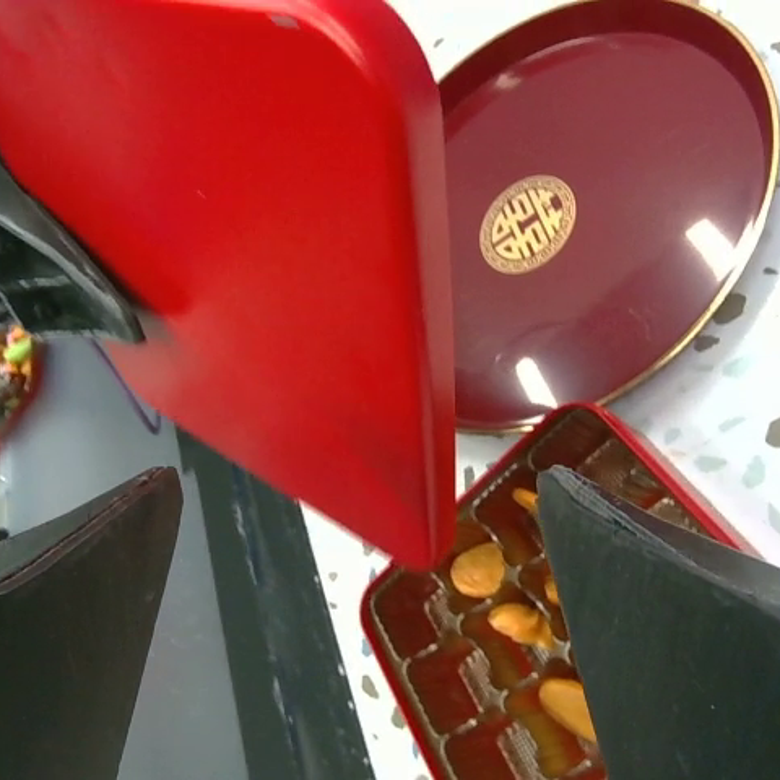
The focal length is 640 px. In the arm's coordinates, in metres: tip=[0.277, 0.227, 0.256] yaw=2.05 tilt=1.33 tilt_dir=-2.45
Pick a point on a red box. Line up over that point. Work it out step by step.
Red box: at (463, 681)
Going straight down, the gripper lands at: (670, 569)
Offset right in the image ≈ -0.122 m
Offset up in the image ≈ -0.055 m
Image right, in the arm's axes = (cos(yaw), sin(yaw)) = (cos(2.05), sin(2.05)) = (-0.461, 0.887)
Image up, in the arm's axes = (-sin(yaw), cos(yaw)) = (-0.887, -0.461)
Move = offset right · image right + offset up · image up = -0.122 · (-0.461, 0.887) + (-0.055) · (-0.887, -0.461) = (0.105, -0.083) m
Target = tip + move = (0.277, 0.227) + (0.105, -0.083) = (0.382, 0.144) m
Length of the move = √(0.105² + (-0.083)²) = 0.134 m
Lined up to begin with (within 0.02 m)? 0.134 ≥ 0.02, so no
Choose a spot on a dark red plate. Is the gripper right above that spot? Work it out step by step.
Dark red plate: at (615, 125)
Going straight down, the gripper lands at: (670, 569)
Offset right in the image ≈ 0.013 m, after correcting for the viewing angle (in raw pixels, the point is left of the landing spot)
Offset up in the image ≈ 0.275 m
Image right, in the arm's axes = (cos(yaw), sin(yaw)) = (cos(2.05), sin(2.05)) = (-0.461, 0.887)
Image up, in the arm's axes = (-sin(yaw), cos(yaw)) = (-0.887, -0.461)
Move = offset right · image right + offset up · image up = 0.013 · (-0.461, 0.887) + 0.275 · (-0.887, -0.461) = (-0.250, -0.115) m
Target = tip + move = (0.277, 0.227) + (-0.250, -0.115) = (0.027, 0.112) m
Length of the move = √((-0.250)² + (-0.115)²) = 0.275 m
Lined up (within 0.02 m)? 0.275 ≥ 0.02, so no
